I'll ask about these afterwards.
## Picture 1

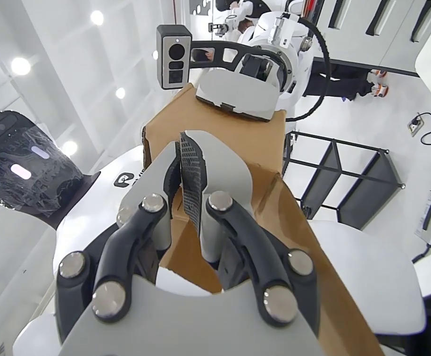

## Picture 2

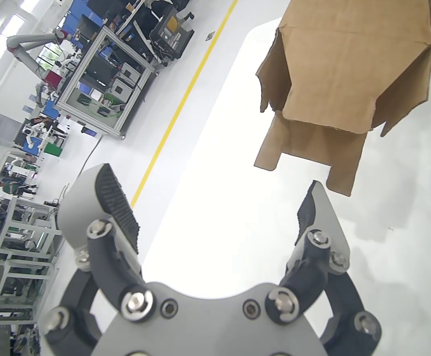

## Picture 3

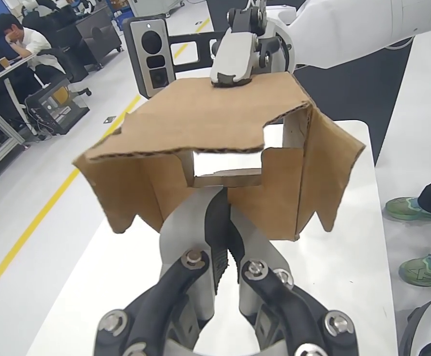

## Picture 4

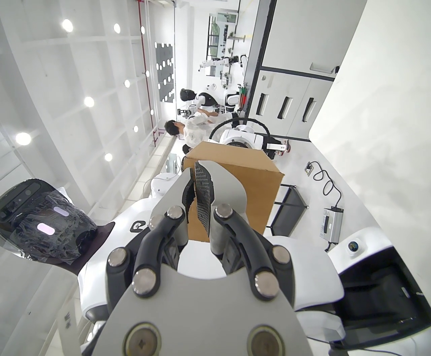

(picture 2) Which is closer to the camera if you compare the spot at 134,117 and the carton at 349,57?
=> carton at 349,57
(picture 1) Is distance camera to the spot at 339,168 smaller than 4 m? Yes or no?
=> yes
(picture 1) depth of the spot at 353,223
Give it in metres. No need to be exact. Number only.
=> 2.2
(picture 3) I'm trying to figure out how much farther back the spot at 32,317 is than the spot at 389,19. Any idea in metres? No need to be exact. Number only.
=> 0.9
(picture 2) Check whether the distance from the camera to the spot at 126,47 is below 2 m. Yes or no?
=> no
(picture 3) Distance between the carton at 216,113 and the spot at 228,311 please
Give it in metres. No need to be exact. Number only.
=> 0.3
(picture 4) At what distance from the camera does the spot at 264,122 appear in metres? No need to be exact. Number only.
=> 1.0
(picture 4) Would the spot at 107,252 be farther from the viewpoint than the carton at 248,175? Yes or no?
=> yes
